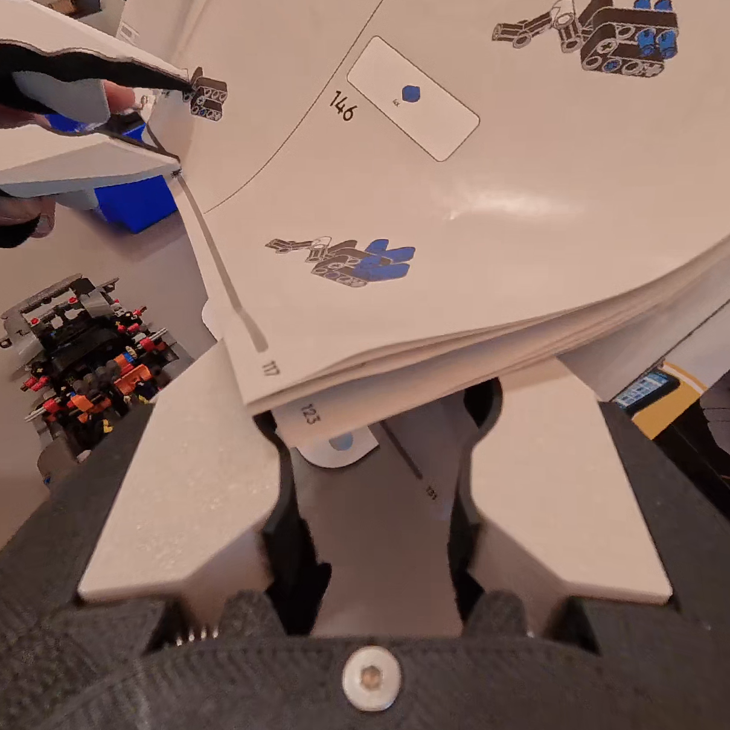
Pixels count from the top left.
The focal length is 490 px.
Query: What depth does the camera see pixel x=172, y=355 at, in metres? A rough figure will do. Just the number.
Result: 0.41
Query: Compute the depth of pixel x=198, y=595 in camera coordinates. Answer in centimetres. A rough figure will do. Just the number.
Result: 7
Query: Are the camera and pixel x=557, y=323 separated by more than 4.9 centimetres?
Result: yes
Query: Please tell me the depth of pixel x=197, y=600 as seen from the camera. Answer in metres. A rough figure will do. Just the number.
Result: 0.07
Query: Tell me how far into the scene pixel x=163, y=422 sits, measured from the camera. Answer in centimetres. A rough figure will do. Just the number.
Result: 9
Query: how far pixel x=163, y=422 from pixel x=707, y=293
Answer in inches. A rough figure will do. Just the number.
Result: 5
